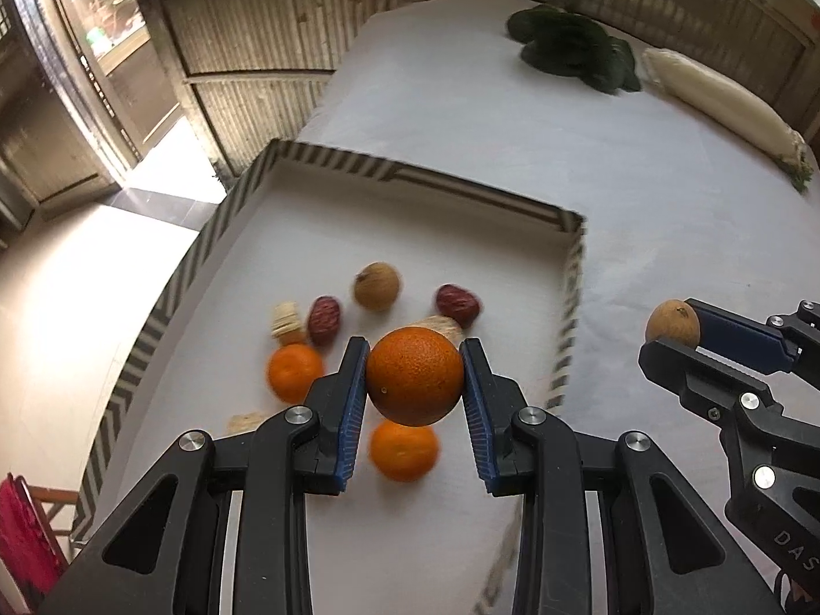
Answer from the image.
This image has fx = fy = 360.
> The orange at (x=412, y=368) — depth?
9.8 centimetres.
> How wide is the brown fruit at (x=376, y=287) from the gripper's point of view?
2.7 centimetres.
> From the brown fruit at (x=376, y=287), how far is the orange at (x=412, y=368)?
9.5 centimetres.
